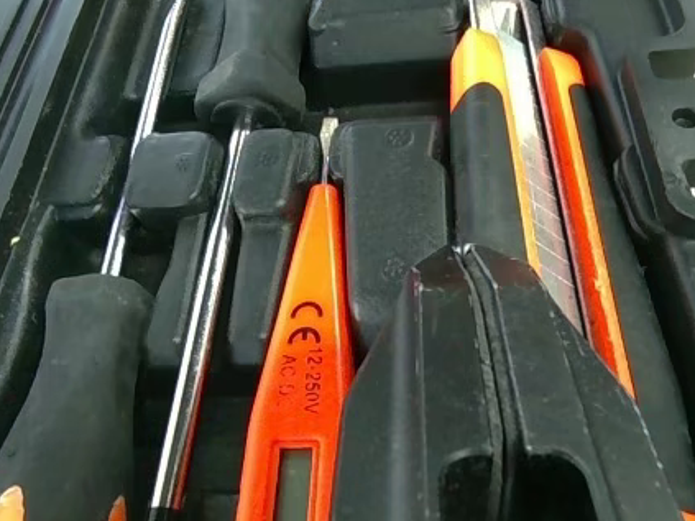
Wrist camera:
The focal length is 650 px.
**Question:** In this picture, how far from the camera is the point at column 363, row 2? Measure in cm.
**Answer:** 15.3 centimeters.

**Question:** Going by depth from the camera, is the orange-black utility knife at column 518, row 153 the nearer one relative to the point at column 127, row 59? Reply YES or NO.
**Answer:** YES.

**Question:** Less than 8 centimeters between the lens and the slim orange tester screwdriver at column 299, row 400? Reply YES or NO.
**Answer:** NO.

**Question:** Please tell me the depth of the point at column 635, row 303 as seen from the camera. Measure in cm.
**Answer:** 10.8 centimeters.

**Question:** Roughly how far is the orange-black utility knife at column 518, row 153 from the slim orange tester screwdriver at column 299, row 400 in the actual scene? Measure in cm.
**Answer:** 6.2 centimeters.

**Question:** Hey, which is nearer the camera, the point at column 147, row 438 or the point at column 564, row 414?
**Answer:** The point at column 564, row 414.

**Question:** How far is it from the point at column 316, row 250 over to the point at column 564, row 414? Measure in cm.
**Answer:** 7.3 centimeters.

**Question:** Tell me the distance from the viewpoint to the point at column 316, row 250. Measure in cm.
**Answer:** 12.6 centimeters.

